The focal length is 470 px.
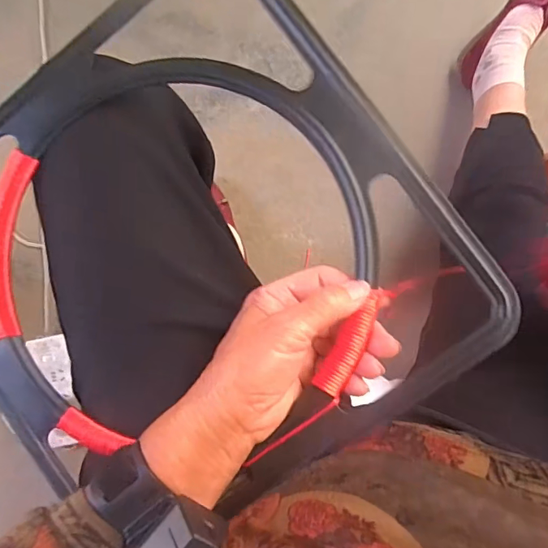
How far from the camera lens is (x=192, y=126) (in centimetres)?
43.9

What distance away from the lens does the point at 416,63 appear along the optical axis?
900mm

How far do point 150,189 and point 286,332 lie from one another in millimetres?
164

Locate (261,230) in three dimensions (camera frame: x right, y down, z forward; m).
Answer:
(-0.020, -0.072, 0.880)

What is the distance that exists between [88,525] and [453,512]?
0.651 ft

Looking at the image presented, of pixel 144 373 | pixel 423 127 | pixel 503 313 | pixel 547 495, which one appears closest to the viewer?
pixel 547 495

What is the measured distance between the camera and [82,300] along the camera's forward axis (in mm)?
358

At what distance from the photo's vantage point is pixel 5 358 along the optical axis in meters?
0.34

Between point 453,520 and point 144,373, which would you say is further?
point 144,373

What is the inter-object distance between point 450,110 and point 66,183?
746mm

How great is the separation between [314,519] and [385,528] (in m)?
0.04

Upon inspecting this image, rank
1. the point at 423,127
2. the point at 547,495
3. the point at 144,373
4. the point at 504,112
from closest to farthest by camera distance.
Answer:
the point at 547,495 → the point at 144,373 → the point at 504,112 → the point at 423,127

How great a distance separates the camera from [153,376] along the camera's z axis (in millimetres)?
356

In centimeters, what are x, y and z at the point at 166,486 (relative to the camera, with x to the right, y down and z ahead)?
(-6.1, 12.2, 25.8)

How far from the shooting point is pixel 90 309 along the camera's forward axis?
357 millimetres

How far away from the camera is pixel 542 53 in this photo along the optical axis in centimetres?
91.7

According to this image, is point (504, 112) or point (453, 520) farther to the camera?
point (504, 112)

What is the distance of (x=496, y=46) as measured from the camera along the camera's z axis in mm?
789

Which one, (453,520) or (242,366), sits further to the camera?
(242,366)

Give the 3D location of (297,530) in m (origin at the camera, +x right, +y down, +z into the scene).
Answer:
(0.012, 0.131, 0.226)

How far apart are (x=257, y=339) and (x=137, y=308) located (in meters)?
0.13

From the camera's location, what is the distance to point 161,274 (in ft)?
1.21

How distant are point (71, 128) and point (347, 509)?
0.30 meters
